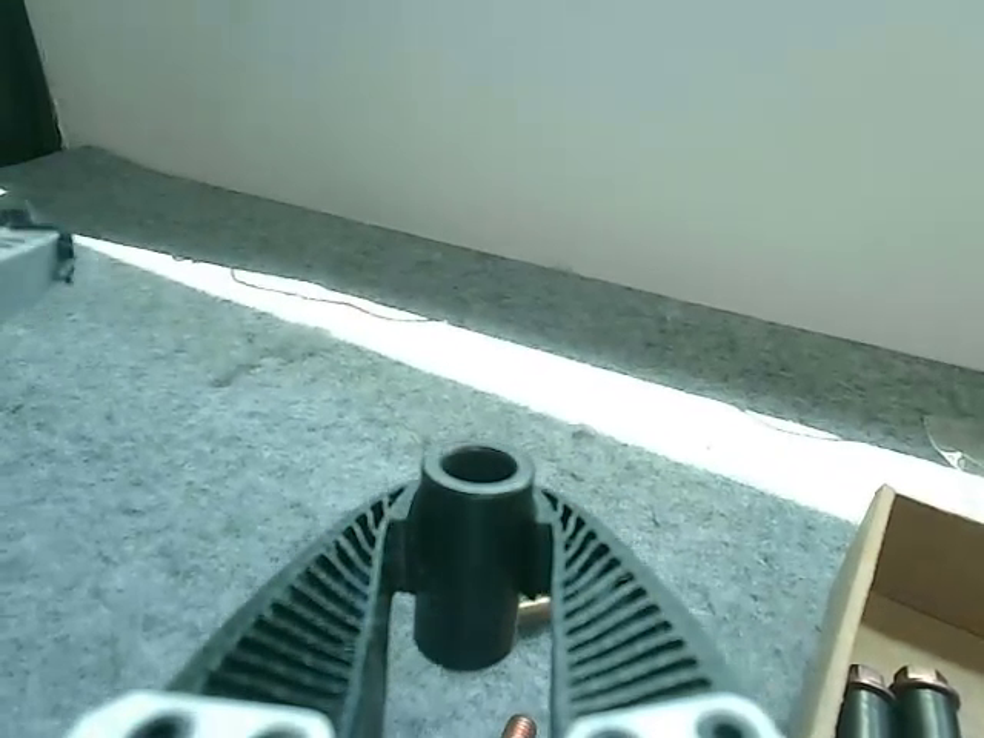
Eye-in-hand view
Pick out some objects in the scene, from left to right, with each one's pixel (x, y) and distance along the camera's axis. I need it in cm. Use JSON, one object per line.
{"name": "copper bolt", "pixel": [531, 612], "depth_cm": 25.0}
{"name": "copper bolt", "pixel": [864, 675], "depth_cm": 22.0}
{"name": "cardboard box", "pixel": [909, 588], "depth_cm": 26.4}
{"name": "copper bolt", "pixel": [909, 675], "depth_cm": 22.1}

